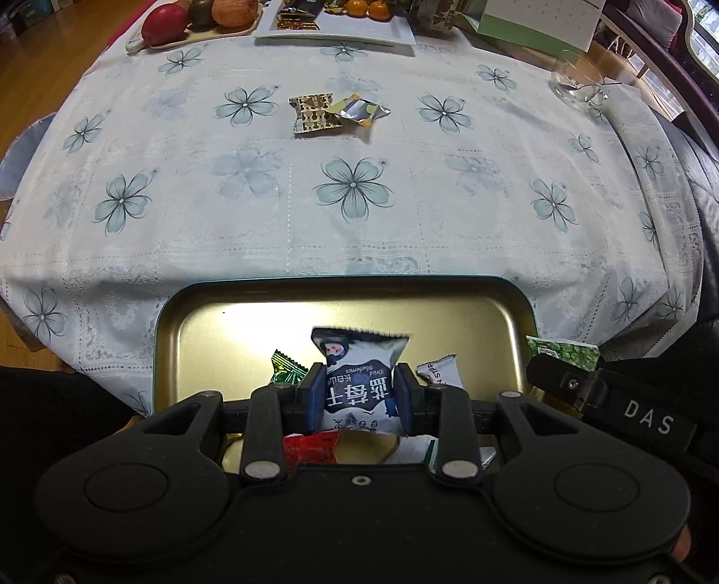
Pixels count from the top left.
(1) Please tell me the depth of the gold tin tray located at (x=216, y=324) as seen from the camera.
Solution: Close to 25.1 cm.
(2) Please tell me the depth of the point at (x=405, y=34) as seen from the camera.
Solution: Close to 41.0 cm.
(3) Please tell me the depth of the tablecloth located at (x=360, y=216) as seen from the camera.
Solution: Close to 30.6 cm.
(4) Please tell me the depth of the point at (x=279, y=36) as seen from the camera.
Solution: Close to 38.7 cm.
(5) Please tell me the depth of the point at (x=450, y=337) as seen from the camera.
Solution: Close to 27.8 cm.
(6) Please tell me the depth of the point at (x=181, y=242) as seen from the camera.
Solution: Close to 27.5 cm.
